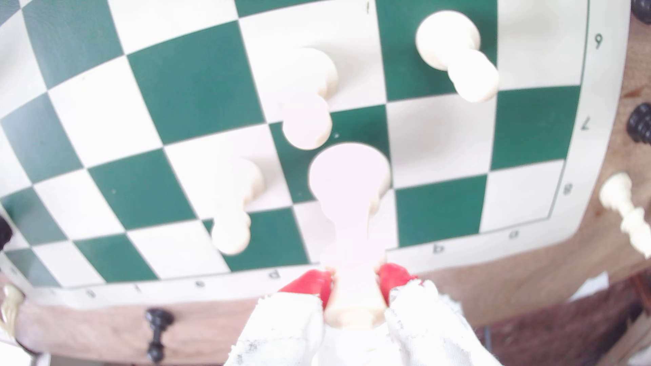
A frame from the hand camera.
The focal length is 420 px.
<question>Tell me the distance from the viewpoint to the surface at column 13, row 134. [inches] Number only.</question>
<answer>4.3</answer>
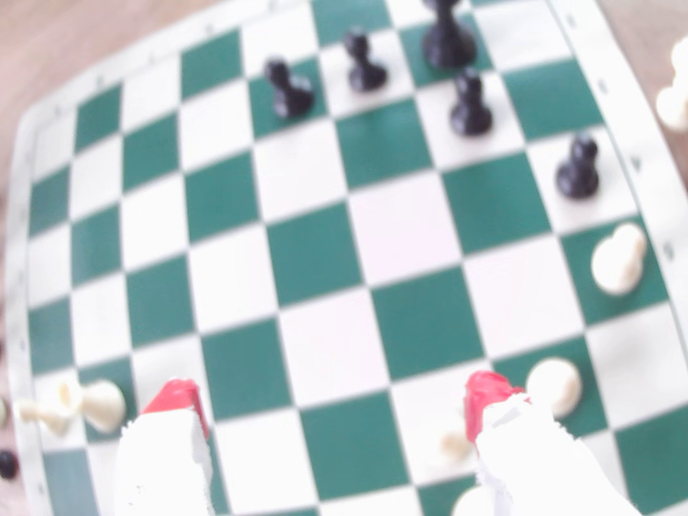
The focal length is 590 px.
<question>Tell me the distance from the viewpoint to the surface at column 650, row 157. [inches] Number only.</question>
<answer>8.0</answer>
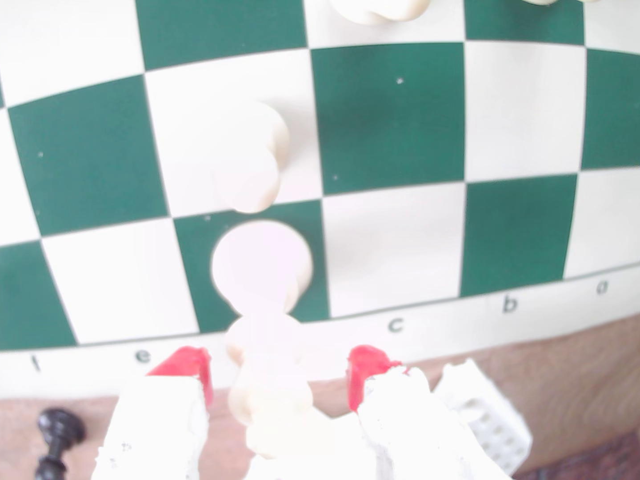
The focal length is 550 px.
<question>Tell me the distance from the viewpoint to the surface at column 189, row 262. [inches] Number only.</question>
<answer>5.3</answer>
